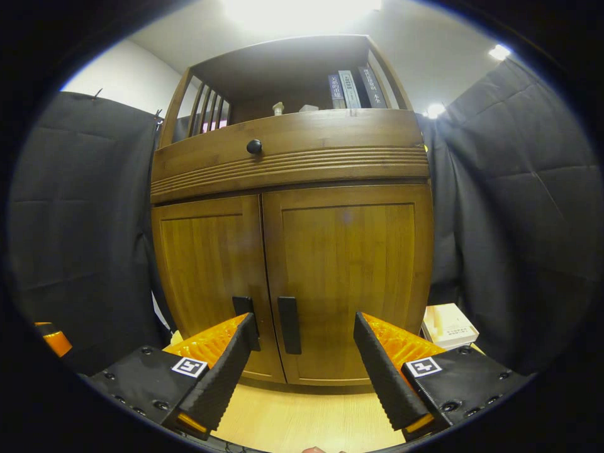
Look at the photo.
Determine the distance from the round black knob at <254, 146> to the white box at <449, 324>. Give it in millimeters. Tell me briefly.

770 mm or so.

What's the distance between the brown wooden shoe cabinet at <292, 251> and point <180, 212>, in millimeters? Tell me briefly.

Close to 237 mm.

Tell which is farther away: the white box at <449, 324> or the round black knob at <254, 146>. Tell me briefly.

The white box, by depth.

Where along the depth axis is the brown wooden shoe cabinet at <292, 251>, counting from the camera, in millimeters? Tell me briefly.

Estimated at 317 mm.

Camera-to-point <206, 119> range, in millimeters? Answer in a sentence.

Its depth is about 594 mm.

Estimate the distance between the camera and point <399, 98>. Give it in millimeters. Tell me briefly.

Close to 290 mm.

Distance between point <426, 290> and point <223, 206> please
Give it in millimeters. Tell me briefly.

Roughly 382 mm in a straight line.

